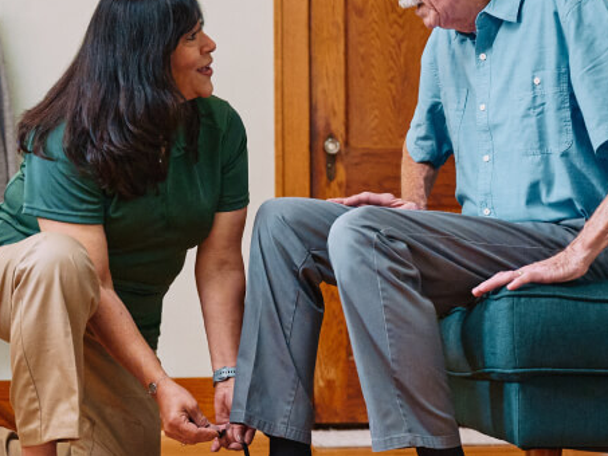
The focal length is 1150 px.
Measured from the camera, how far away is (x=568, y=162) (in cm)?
185

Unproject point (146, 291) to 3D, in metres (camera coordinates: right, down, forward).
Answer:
(-0.29, 0.12, 2.16)

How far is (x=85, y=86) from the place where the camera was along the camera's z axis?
79.1 inches

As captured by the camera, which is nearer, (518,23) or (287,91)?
(518,23)

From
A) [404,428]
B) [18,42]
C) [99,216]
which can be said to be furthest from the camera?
[18,42]

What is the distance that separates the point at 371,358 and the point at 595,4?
0.68 m

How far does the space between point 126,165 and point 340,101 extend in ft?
6.29

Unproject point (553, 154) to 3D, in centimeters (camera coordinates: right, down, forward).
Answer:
(41, -12, 186)

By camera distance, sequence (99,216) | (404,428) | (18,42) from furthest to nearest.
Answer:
1. (18,42)
2. (99,216)
3. (404,428)

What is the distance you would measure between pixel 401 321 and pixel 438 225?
18cm

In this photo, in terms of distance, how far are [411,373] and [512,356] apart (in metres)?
0.15

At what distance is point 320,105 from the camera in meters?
3.80

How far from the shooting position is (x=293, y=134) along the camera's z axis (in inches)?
149

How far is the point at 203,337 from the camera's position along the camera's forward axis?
3.75 m

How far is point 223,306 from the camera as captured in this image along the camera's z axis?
2.10 metres

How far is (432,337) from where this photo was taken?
170 centimetres

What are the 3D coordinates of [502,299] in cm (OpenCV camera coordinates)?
(29, 11, 169)

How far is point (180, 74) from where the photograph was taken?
2060mm

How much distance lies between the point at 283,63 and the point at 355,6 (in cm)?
31

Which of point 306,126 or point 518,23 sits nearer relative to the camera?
point 518,23

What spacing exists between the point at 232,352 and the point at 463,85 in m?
0.64

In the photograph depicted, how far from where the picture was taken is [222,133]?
2112 millimetres
